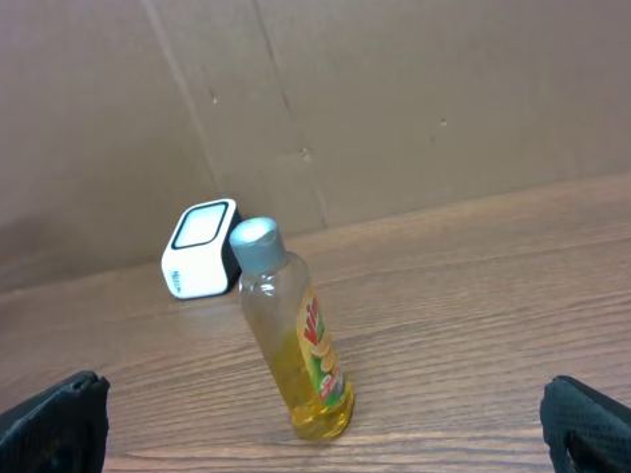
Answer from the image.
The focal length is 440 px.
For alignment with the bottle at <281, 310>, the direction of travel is left.
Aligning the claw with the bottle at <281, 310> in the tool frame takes 0.035 m to the left and 0.085 m down.
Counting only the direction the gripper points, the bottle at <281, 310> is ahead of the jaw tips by 0.158 m.
